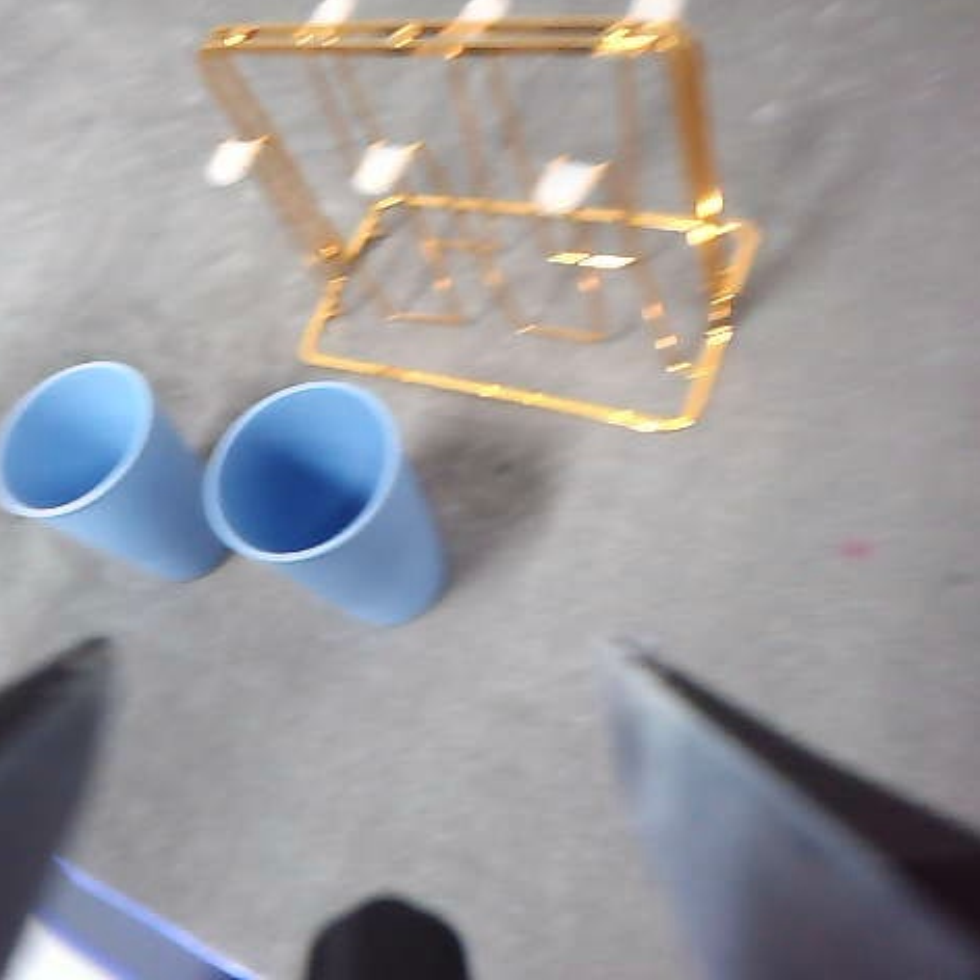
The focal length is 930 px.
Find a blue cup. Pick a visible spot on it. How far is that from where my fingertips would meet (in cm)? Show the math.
Where the fingertips would meet: pixel (374, 659), depth: about 13.4 cm
Blue cup: pixel (310, 486), depth: about 44.3 cm
Forward = object depth - fingertip depth = 44.3 - 13.4 = 30.9 cm
Right of the fingertips: about -3.1 cm
Down from the fingertips: about -2.2 cm
Distance = sqrt(forward^2 + right^2 + down^2) = sqrt(30.9^2 + (-3.1)^2 + (-2.2)^2) = 31.1 cm
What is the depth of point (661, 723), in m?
0.11
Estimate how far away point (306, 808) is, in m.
0.42
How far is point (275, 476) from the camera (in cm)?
42.4
